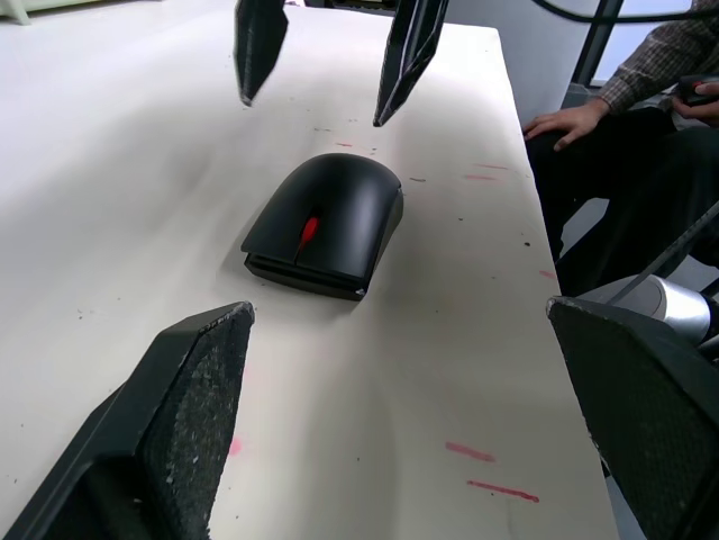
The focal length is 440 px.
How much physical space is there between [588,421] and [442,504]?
0.063m

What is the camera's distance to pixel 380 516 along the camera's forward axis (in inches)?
4.95

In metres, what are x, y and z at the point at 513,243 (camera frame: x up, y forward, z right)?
(0.015, 0.239, 0.083)

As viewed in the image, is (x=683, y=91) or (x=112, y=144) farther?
(x=683, y=91)

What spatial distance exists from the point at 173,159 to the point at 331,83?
0.651 ft

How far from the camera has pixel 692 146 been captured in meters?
0.833

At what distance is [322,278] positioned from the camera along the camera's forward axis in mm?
187

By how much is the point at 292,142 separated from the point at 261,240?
0.145 metres

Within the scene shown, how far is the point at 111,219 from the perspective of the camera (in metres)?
0.228

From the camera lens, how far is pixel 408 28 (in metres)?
0.166

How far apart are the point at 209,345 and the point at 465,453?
0.100 meters

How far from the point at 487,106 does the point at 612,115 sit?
708 mm

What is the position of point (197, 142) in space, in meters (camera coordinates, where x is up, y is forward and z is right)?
(0.089, 0.305, -0.113)

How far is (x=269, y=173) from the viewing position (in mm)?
276

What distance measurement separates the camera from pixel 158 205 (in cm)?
24.1

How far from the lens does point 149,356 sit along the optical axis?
70mm

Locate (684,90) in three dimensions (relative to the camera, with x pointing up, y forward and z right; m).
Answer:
(0.376, 0.909, 0.672)

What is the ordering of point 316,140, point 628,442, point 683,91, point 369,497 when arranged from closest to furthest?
point 628,442, point 369,497, point 316,140, point 683,91

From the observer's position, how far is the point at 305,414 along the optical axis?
5.87 inches

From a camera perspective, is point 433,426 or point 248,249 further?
point 248,249

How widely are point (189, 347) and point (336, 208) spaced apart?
139 mm

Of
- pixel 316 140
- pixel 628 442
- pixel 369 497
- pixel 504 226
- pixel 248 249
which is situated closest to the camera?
pixel 628 442

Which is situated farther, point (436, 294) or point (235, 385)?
point (436, 294)
